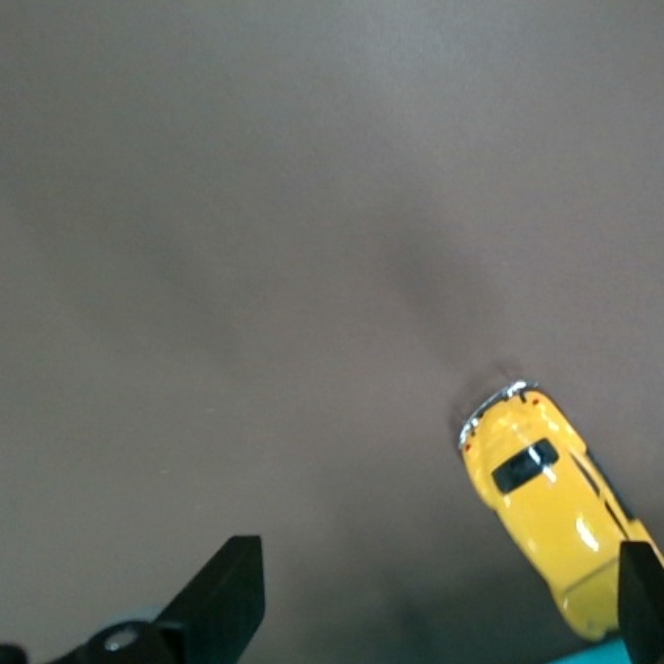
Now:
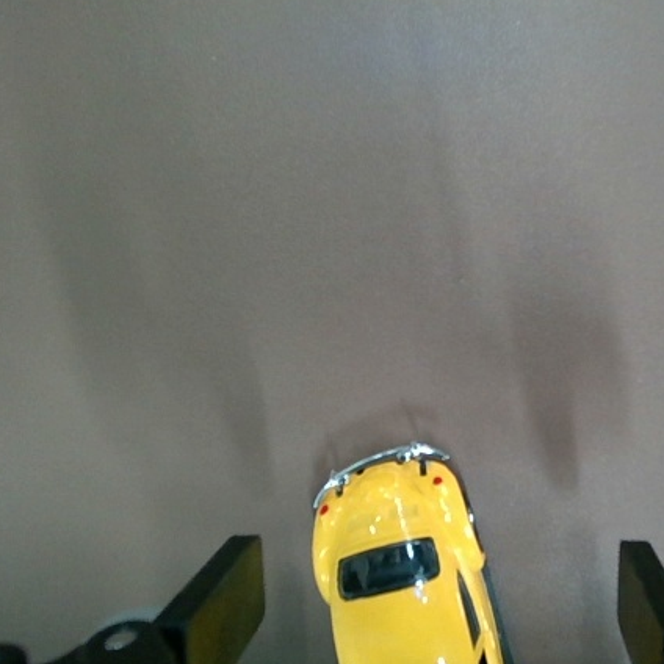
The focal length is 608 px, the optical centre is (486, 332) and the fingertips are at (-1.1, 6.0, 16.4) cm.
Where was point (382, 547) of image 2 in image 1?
[514, 456]
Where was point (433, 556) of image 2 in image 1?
[550, 449]
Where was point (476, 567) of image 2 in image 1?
[582, 450]
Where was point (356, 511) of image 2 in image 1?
[489, 440]
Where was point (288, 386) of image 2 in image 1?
[412, 377]
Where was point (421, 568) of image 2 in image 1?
[544, 460]
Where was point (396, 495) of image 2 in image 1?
[512, 421]
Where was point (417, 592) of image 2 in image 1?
[548, 476]
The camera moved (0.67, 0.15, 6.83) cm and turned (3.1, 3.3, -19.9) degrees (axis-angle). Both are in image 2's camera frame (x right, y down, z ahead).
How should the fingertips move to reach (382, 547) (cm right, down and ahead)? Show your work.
Same point in image 1: (514, 456)
Lens distortion: small
With the camera's turn undone = (514, 456) rotated by (-3.1, -3.3, 19.9) degrees = (430, 486)
Disparity in y = 486 − 547 = -61 px
Pixels from centre = 486 − 332 = 154 px
Depth = (focal length × move down − pixels from centre × move ahead) ÷ disparity = (608 × 0.15 − 154 × 6.83) ÷ (-61) = (91.2 − 1051.82) ÷ (-61) = -960.62 ÷ (-61) = 15.7 cm
Right of the camera = (x − centre x) × depth ÷ focal length = (382 − 486) × 15.7 ÷ 608 = -2.7 cm
Down from the camera = (y − centre y) × depth ÷ focal length = (547 − 332) × 15.7 ÷ 608 = 5.6 cm
From the fingertips = (right, down, depth) − fingertips = (-2.7, 5.6, 15.7) − (-1.1, 6.0, 16.4) = (-1.6, -0.4, -0.7) cm
Between the fingers? yes
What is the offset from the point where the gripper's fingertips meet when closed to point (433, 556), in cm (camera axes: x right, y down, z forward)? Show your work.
Same point in image 1: (550, 449)
Lens distortion: small
With the camera's turn undone = (550, 449) rotated by (-3.1, -3.3, 19.9) degrees = (466, 492)
Disparity in y = 492 − 556 = -64 px
Pixels from centre = 492 − 332 = 160 px
Depth = (focal length × move down − pixels from centre × move ahead) ÷ disparity = (608 × 0.15 − 160 × 6.83) ÷ (-64) = (91.2 − 1092.8) ÷ (-64) = -1001.6 ÷ (-64) = 15.7 cm
Right of the camera = (x − centre x) × depth ÷ focal length = (433 − 486) × 15.7 ÷ 608 = -1.4 cm
Down from the camera = (y − centre y) × depth ÷ focal length = (556 − 332) × 15.7 ÷ 608 = 5.8 cm
From the fingertips = (right, down, depth) − fingertips = (-1.4, 5.8, 15.7) − (-1.1, 6.0, 16.4) = (-0.3, -0.2, -0.7) cm
Between the fingers? yes
